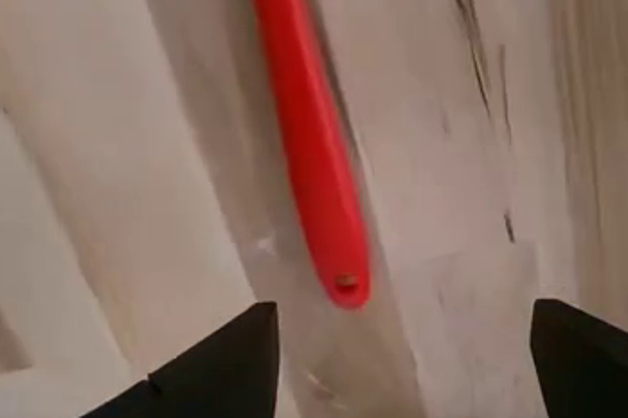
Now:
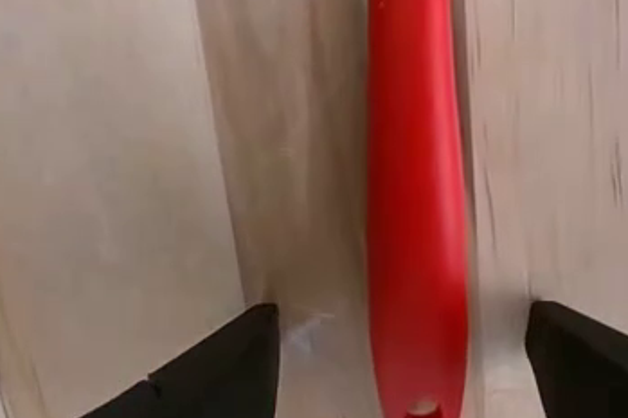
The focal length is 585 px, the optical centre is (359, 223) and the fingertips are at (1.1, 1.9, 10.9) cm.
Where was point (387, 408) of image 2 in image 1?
[325, 284]
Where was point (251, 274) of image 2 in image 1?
[228, 211]
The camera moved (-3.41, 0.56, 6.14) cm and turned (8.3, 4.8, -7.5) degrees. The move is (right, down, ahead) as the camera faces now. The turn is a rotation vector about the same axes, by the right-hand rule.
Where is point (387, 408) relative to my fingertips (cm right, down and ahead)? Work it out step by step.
In image 1: (325, 284)
Lens distortion: small
Without the rotation = (325, 284) rotated by (-8.3, -4.8, 7.5) degrees = (260, 364)
Disparity in x = 260 − 387 = -127 px
Pixels from centre = 260 − 359 = -99 px
Depth = (focal length × move right − pixels from centre × move ahead) ÷ disparity = (585 × (-3.41) − (-99) × 6.14) ÷ (-127) = (-1994.85 − (-607.86)) ÷ (-127) = -1386.99 ÷ (-127) = 10.9 cm
Right of the camera = (x − centre x) × depth ÷ focal length = (387 − 359) × 10.9 ÷ 585 = 0.5 cm
Down from the camera = (y − centre y) × depth ÷ focal length = (408 − 223) × 10.9 ÷ 585 = 3.4 cm
From the fingertips = (right, down, depth) − fingertips = (0.5, 3.4, 10.9) − (1.1, 1.9, 10.9) = (-0.6, 1.5, 0.0) cm
Is that point where the fingertips would close? maybe
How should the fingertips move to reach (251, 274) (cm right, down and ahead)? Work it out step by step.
In image 1: (228, 211)
Lens distortion: small
Without the rotation = (228, 211) rotated by (-8.3, -4.8, 7.5) degrees = (172, 276)
Disparity in x = 172 − 251 = -79 px
Pixels from centre = 172 − 359 = -187 px
Depth = (focal length × move right − pixels from centre × move ahead) ÷ disparity = (585 × (-3.41) − (-187) × 6.14) ÷ (-79) = (-1994.85 − (-1148.18)) ÷ (-79) = -846.67 ÷ (-79) = 10.7 cm
Right of the camera = (x − centre x) × depth ÷ focal length = (251 − 359) × 10.7 ÷ 585 = -2.0 cm
Down from the camera = (y − centre y) × depth ÷ focal length = (274 − 223) × 10.7 ÷ 585 = 0.9 cm
From the fingertips = (right, down, depth) − fingertips = (-2.0, 0.9, 10.7) − (1.1, 1.9, 10.9) = (-3.1, -1.0, -0.2) cm
Is that point where the fingertips would close? maybe
